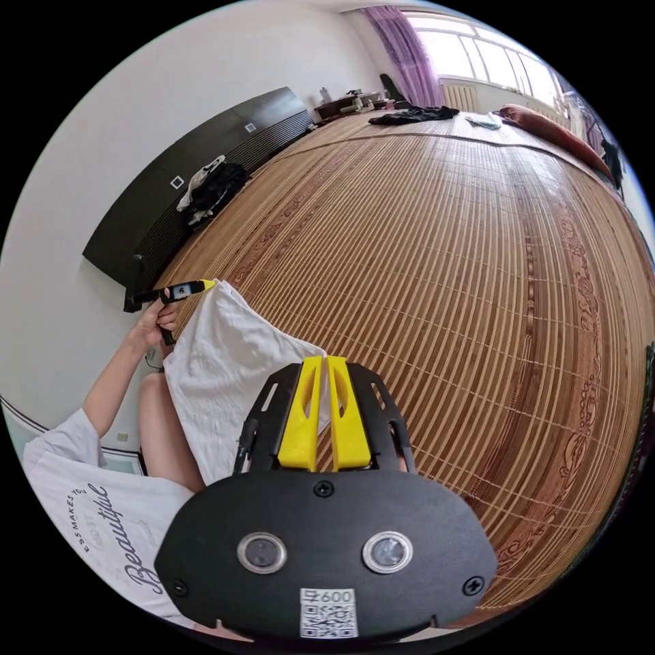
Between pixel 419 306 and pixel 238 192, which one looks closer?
pixel 419 306

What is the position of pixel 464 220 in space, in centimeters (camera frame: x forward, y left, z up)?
(29.8, -28.5, 24.3)

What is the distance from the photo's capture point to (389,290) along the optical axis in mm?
311

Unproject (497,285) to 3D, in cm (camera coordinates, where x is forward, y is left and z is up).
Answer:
(23.3, -27.3, 8.2)

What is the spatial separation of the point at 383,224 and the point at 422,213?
3.80 inches

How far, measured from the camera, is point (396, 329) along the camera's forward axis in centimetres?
28.2

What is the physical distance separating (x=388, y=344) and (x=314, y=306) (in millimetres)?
162

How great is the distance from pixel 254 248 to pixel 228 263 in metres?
0.116

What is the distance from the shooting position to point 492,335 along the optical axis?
21.5cm

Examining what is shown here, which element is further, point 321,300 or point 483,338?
point 321,300

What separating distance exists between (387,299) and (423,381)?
0.141 metres

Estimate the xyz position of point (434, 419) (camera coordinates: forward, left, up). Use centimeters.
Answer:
(21.3, -13.8, -10.6)

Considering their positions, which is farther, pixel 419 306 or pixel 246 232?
pixel 246 232

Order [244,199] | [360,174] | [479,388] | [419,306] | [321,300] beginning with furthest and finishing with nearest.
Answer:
[244,199]
[360,174]
[321,300]
[419,306]
[479,388]

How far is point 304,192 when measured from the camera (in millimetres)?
564

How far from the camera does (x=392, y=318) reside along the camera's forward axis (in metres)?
0.291

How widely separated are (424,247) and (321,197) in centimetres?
38.3

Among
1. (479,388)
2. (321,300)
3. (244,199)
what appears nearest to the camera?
(479,388)

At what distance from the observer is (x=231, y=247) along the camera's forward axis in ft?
2.007

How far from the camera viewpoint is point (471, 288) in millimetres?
252

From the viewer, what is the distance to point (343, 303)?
1.098 ft

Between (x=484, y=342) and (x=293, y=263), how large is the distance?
41.0 cm

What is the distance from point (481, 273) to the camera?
0.823 ft
